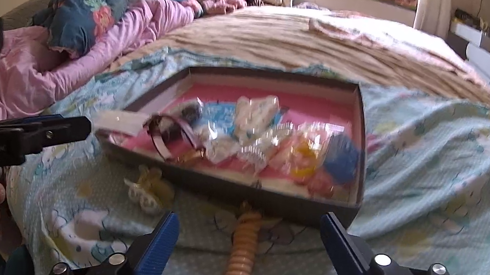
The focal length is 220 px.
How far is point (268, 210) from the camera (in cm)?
16.7
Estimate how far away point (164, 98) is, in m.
0.34
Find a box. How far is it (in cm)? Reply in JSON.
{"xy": [237, 190], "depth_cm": 16.5}
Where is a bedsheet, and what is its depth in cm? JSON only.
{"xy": [430, 152], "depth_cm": 20.2}
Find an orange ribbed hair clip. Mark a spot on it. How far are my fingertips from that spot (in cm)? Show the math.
Where the fingertips would meet: at (251, 218), depth: about 12.9 cm
Orange ribbed hair clip: at (238, 263), depth: about 13.6 cm
Forward = object depth - fingertip depth = 13.6 - 12.9 = 0.7 cm
Right of the fingertips: about -0.9 cm
Down from the fingertips: about 3.4 cm
Distance = sqrt(forward^2 + right^2 + down^2) = sqrt(0.7^2 + (-0.9)^2 + 3.4^2) = 3.6 cm
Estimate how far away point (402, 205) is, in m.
0.17
